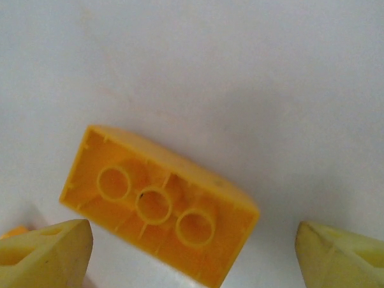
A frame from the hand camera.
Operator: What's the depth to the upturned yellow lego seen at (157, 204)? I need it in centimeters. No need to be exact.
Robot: Maybe 9 cm.
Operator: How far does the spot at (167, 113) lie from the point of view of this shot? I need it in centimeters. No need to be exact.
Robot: About 10 cm.
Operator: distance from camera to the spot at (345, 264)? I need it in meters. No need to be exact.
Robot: It's 0.07 m away.
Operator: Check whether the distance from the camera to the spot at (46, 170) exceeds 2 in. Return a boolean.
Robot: True
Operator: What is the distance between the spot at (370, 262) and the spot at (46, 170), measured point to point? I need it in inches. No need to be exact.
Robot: ~5 in
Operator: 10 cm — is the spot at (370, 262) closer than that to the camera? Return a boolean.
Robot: True
